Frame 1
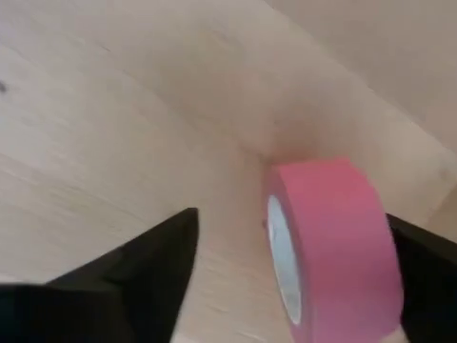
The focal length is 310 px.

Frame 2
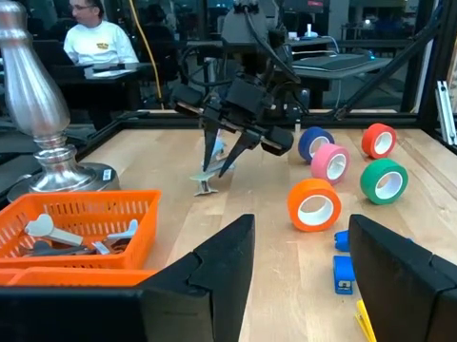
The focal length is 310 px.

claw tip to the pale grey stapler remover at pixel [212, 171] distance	37.6 cm.
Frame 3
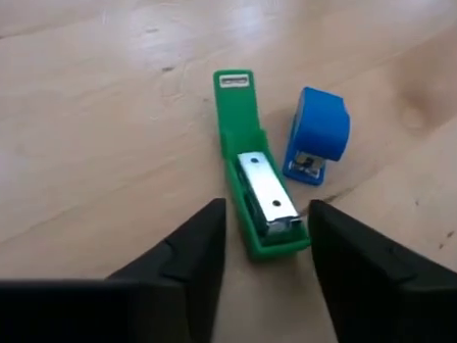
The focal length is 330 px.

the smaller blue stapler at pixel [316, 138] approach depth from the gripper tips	1.3 cm.
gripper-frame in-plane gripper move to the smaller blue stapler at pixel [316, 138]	Right: 1.6 cm, up: 2.3 cm.
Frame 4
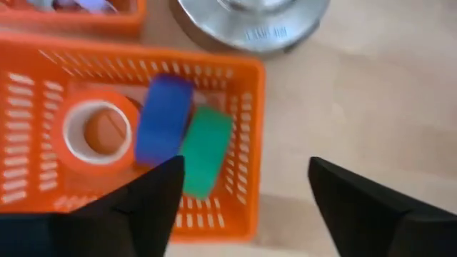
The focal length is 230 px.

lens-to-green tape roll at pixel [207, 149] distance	13.3 cm.
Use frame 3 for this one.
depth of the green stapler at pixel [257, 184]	10.8 cm.
